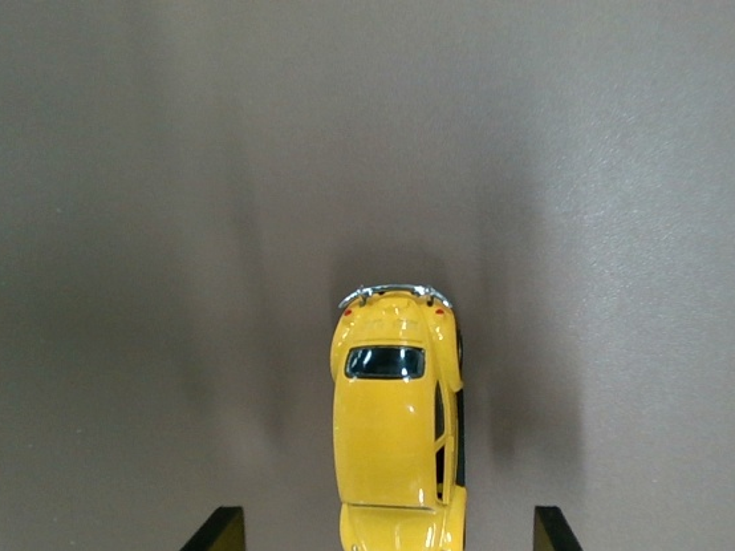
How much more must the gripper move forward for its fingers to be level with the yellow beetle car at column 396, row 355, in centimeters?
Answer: About 0.8 cm.
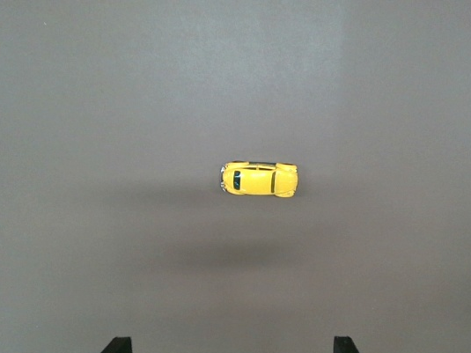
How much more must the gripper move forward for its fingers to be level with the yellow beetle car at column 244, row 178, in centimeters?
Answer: About 30.8 cm.
